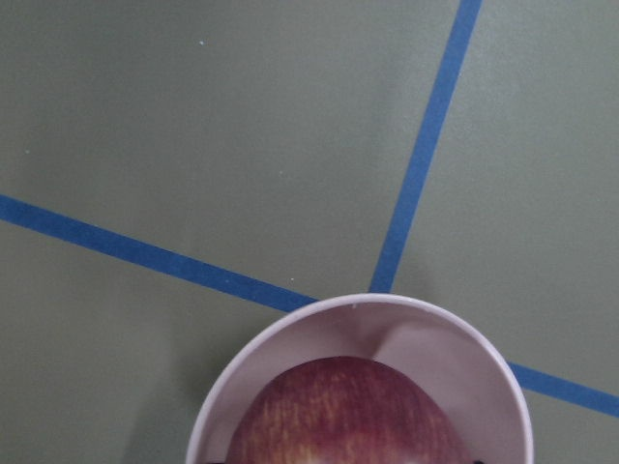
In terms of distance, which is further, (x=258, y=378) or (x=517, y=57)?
(x=517, y=57)

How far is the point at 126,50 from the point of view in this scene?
0.630ft

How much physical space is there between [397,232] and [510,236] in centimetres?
5.6

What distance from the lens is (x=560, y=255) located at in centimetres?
21.8

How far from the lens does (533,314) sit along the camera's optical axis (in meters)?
0.22

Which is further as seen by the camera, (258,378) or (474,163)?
(474,163)

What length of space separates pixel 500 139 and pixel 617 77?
0.229 ft

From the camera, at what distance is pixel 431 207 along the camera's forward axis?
210mm

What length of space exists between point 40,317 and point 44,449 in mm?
56

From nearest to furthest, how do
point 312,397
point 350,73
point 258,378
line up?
point 312,397
point 258,378
point 350,73

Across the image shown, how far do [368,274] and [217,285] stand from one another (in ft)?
0.23

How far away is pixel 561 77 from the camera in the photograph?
0.712ft

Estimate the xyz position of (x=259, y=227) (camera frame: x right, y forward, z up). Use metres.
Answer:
(-0.022, 0.200, 0.003)

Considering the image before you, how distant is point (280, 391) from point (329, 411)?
22mm

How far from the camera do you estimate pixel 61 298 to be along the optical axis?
7.45 inches

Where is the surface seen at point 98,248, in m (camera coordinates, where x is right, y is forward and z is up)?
(-0.090, 0.191, -0.006)

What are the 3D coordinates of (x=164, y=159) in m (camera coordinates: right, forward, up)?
(-0.063, 0.195, 0.032)

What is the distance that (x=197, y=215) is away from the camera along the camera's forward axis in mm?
197

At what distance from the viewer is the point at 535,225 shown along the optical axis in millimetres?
217

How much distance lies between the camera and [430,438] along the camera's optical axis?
0.14 meters

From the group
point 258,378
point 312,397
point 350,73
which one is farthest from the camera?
point 350,73

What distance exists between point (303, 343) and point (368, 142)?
9.4 cm

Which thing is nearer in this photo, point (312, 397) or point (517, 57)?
point (312, 397)
